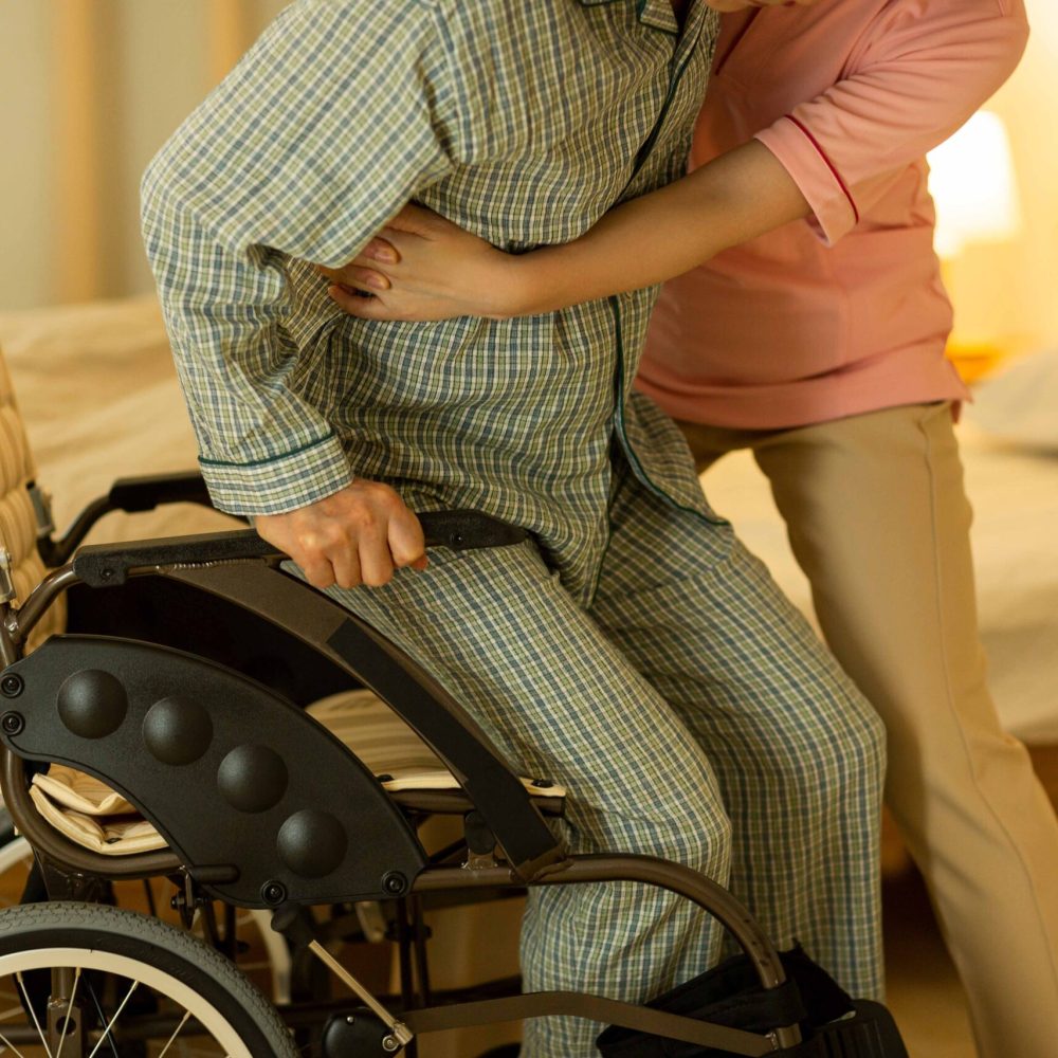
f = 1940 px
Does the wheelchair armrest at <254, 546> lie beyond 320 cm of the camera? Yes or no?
no
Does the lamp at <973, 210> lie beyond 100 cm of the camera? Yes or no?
yes
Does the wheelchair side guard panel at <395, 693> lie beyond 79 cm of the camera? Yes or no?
yes
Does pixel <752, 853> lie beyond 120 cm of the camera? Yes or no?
yes
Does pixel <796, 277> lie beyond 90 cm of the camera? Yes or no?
yes
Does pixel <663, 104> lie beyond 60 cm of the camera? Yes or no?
yes
